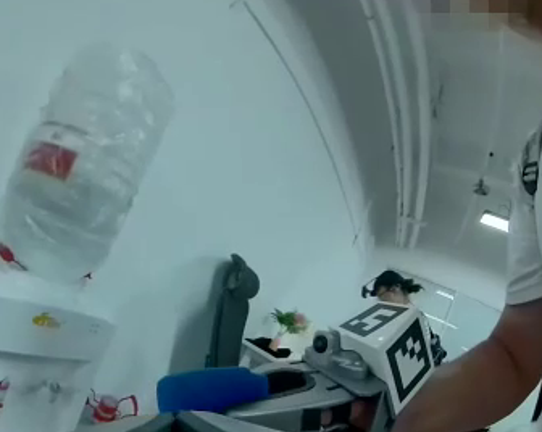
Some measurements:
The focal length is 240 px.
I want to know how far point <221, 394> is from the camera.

14.2 centimeters.

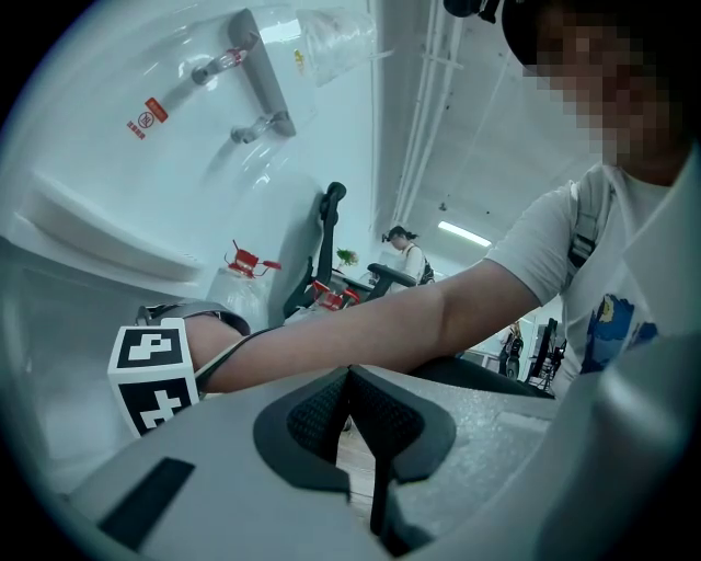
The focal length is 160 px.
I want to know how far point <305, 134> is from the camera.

62.8 centimeters.

